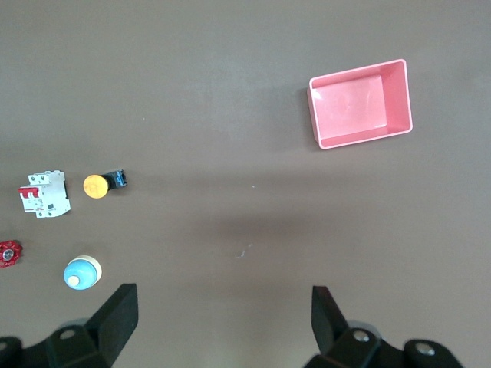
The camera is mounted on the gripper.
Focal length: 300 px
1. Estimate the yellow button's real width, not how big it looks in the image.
1.6 inches.
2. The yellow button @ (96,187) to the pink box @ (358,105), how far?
18.1 inches.
